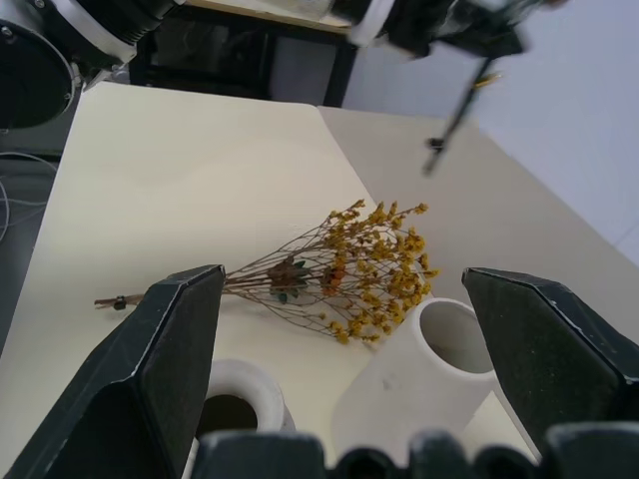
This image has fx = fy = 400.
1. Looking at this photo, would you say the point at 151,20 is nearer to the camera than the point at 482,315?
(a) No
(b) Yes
(a) No
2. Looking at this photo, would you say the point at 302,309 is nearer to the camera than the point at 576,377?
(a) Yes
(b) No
(b) No
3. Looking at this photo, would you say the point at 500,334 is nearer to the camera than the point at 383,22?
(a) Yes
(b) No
(a) Yes
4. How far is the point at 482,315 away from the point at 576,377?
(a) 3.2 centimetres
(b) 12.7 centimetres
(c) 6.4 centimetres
(a) 3.2 centimetres
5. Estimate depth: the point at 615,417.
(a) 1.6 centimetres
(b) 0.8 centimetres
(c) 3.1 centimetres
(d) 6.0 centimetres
(d) 6.0 centimetres
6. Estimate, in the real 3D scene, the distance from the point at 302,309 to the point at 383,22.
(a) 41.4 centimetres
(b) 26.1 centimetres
(b) 26.1 centimetres
